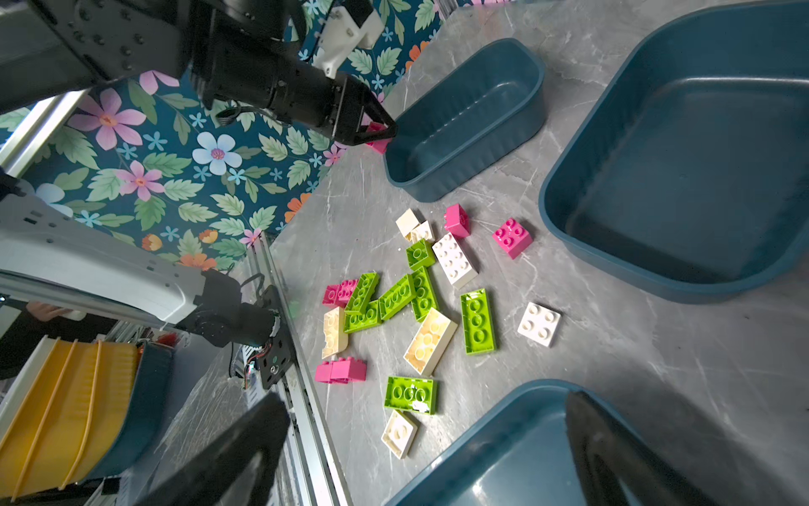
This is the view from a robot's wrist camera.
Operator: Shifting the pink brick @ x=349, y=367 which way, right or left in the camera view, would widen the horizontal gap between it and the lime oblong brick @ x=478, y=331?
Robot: Left.
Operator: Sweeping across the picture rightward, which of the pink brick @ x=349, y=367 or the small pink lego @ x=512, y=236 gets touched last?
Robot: The small pink lego.
